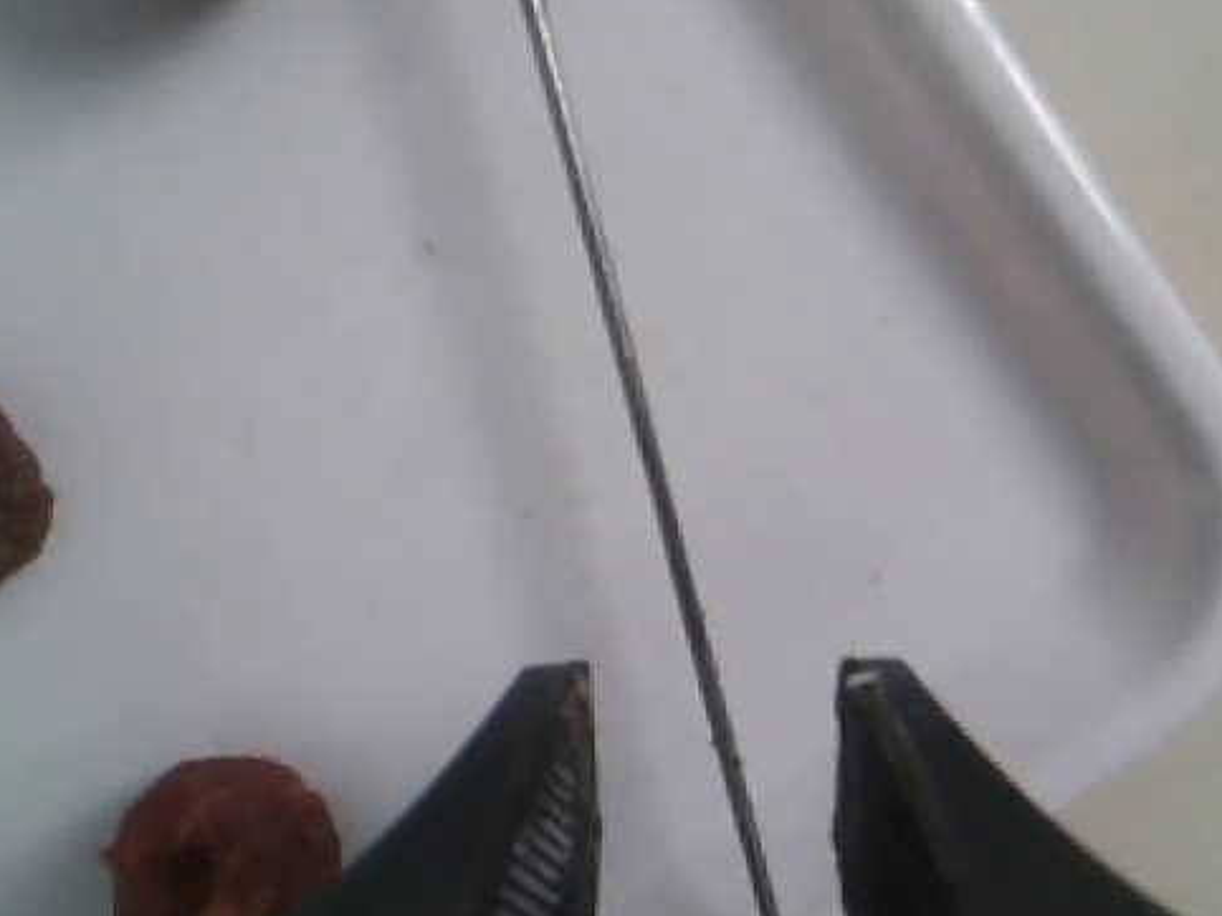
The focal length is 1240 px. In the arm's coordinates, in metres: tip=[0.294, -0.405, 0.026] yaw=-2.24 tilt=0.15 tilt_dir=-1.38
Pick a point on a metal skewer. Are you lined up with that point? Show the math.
Metal skewer: at (550, 54)
Going straight down, the gripper lands at: (687, 614)
Error right in the picture ≈ -0.015 m
Error up in the picture ≈ 0.066 m
Picture right, in the arm's axes = (cos(yaw), sin(yaw)) = (cos(-2.24), sin(-2.24)) = (-0.620, -0.784)
Picture up, in the arm's axes = (-sin(yaw), cos(yaw)) = (0.784, -0.620)
Move = error right × picture right + error up × picture up = -0.015 × (-0.620, -0.784) + 0.066 × (0.784, -0.620) = (0.061, -0.029) m
Goal = tip + move = (0.294, -0.405) + (0.061, -0.029) = (0.355, -0.434) m
Length of the move = √(0.061² + (-0.029)²) = 0.068 m
Lined up (within 0.02 m)? 0.068 ≥ 0.02, so no
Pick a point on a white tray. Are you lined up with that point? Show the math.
White tray: at (246, 239)
Going straight down, the gripper lands at: (687, 614)
Error right in the picture ≈ -0.050 m
Error up in the picture ≈ 0.045 m
Picture right, in the arm's axes = (cos(yaw), sin(yaw)) = (cos(-2.24), sin(-2.24)) = (-0.620, -0.784)
Picture up, in the arm's axes = (-sin(yaw), cos(yaw)) = (0.784, -0.620)
Move = error right × picture right + error up × picture up = -0.050 × (-0.620, -0.784) + 0.045 × (0.784, -0.620) = (0.066, 0.011) m
Goal = tip + move = (0.294, -0.405) + (0.066, 0.011) = (0.360, -0.394) m
Length of the move = √(0.066² + 0.011²) = 0.067 m
Lined up (within 0.02 m)? 0.067 ≥ 0.02, so no
